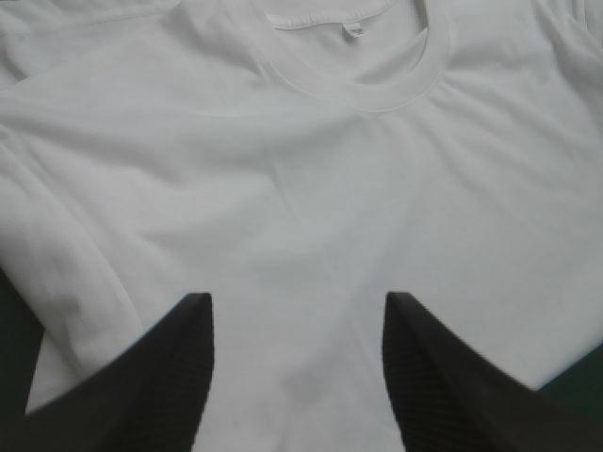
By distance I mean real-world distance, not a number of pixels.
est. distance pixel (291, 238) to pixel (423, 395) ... 0.198 m
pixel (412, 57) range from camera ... 0.359 m
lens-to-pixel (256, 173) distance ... 0.290 m
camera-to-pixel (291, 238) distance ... 0.285 m
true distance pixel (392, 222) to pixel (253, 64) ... 0.141 m
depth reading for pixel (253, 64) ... 0.313 m
